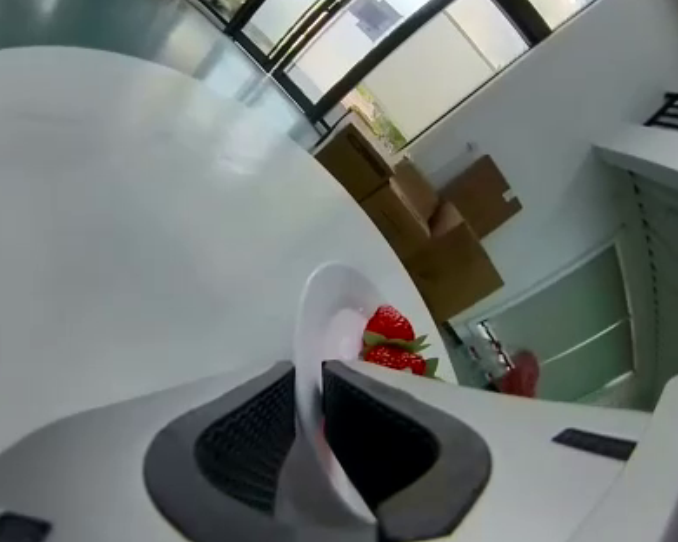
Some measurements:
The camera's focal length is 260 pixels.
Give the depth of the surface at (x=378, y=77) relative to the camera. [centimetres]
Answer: about 228.7 centimetres
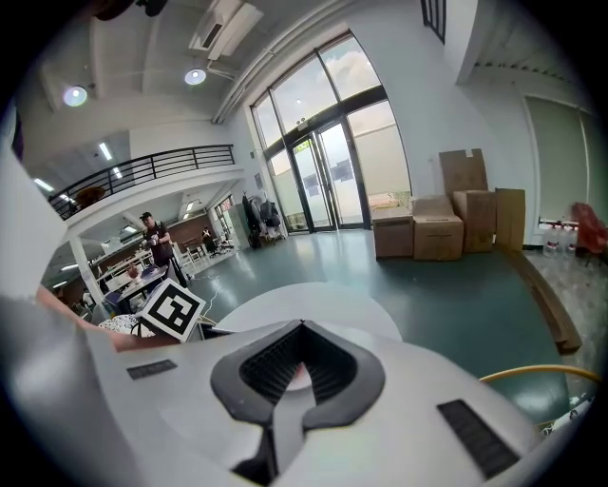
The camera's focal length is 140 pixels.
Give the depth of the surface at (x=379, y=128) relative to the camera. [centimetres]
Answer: about 195.6 centimetres
